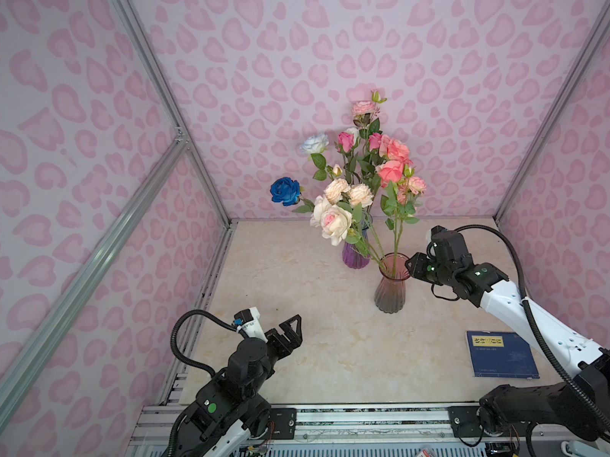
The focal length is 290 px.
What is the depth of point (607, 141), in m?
0.76
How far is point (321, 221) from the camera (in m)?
0.65
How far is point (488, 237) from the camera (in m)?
1.17
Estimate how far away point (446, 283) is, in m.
0.65
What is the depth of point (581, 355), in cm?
42.6
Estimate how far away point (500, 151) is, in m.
1.03
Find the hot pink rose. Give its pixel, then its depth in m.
(374, 140), 0.828 m
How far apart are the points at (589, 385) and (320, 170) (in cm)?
72.7
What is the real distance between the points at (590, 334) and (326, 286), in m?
0.80
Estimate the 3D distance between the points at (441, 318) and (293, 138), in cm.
79.2
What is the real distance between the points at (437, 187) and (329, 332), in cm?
70.3
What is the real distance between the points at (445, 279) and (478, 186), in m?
0.67
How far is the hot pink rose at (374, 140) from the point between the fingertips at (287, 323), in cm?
56.8
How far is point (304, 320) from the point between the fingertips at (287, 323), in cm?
19.8
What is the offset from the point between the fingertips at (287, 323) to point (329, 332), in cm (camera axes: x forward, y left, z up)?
15.7, -10.2, -7.5
